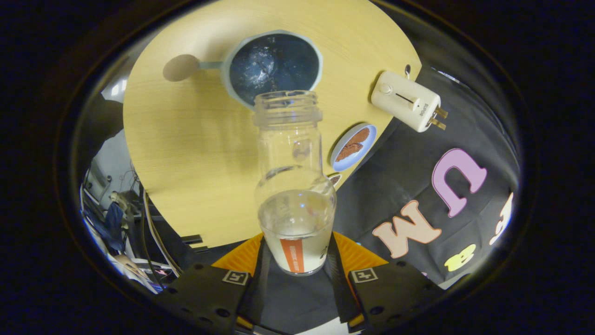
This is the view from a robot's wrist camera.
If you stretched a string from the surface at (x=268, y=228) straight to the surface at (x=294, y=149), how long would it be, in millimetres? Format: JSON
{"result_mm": 63}
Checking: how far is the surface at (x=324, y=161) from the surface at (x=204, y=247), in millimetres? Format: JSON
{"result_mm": 708}
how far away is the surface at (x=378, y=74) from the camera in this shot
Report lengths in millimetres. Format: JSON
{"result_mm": 268}
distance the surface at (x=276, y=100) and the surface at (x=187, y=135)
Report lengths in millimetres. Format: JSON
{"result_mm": 205}
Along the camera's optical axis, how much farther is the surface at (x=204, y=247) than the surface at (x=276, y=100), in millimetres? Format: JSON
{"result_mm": 469}
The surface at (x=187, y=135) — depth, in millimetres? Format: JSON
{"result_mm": 186}
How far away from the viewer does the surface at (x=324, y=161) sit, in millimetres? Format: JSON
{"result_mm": 476}
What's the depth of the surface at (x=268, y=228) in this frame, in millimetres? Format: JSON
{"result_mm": 96}
